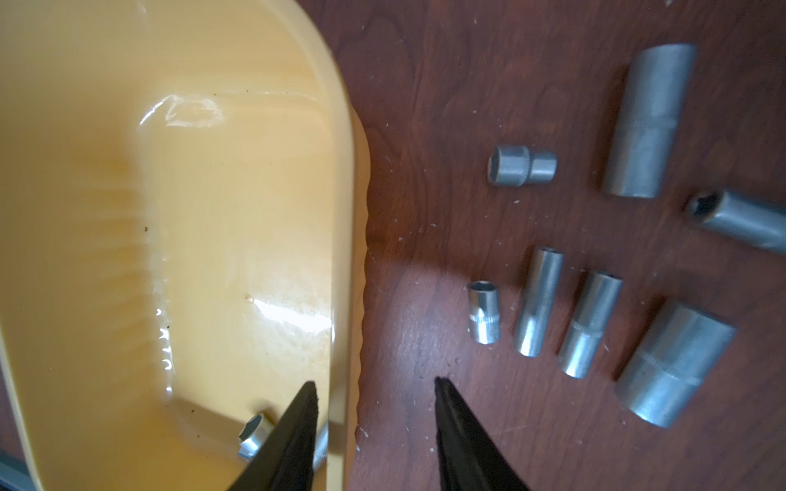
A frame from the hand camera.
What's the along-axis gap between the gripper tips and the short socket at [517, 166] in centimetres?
4.7 cm
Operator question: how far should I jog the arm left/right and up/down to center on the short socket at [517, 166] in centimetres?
5.2 cm to the right, 6.4 cm up
